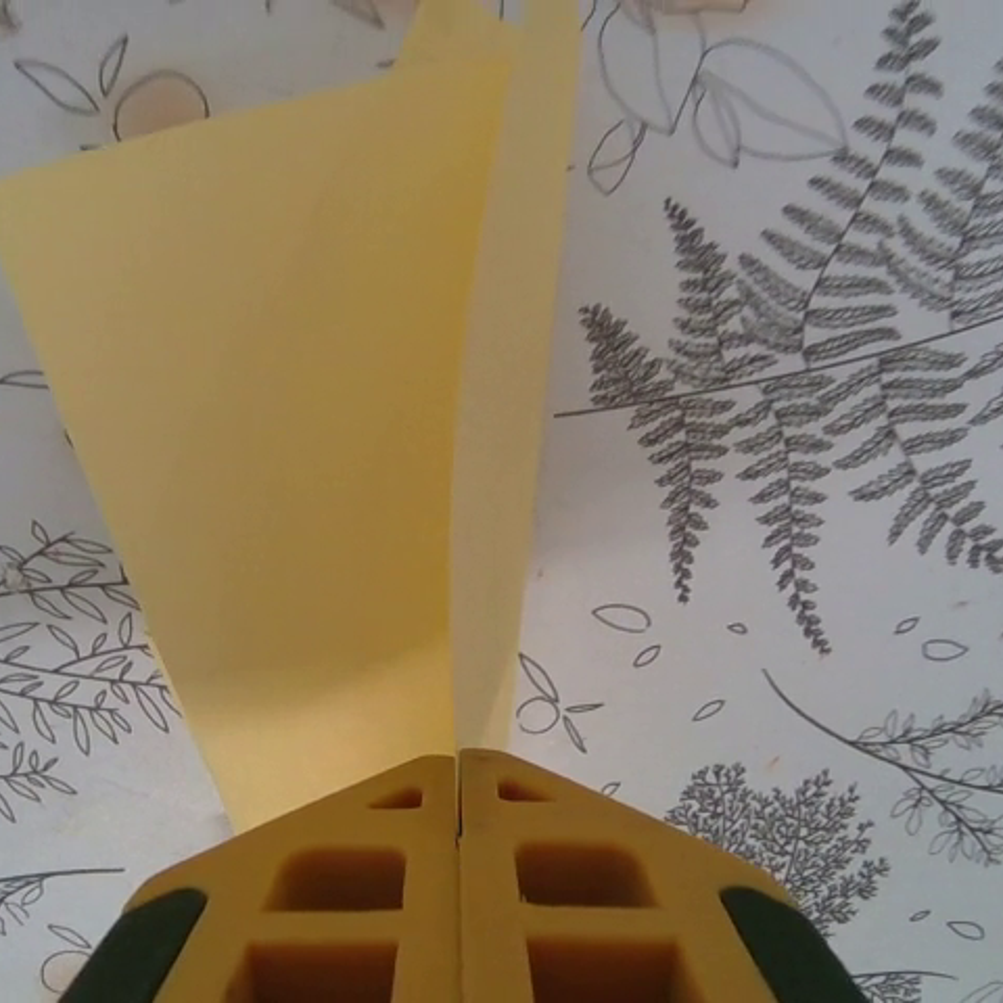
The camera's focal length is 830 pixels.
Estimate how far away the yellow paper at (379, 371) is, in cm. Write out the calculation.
Real size ≈ 8.6 cm
Edge pixels: (271, 107), (503, 672)
Apparent size = sqrt((503 - 271)^2 + (672 - 107)^2) = 611 px
Depth = focal length * real size / apparent size = 830 * 8.6 / 611 = 11.7 cm
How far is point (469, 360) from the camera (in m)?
0.115
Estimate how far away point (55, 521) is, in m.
0.116
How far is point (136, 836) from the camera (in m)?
0.128
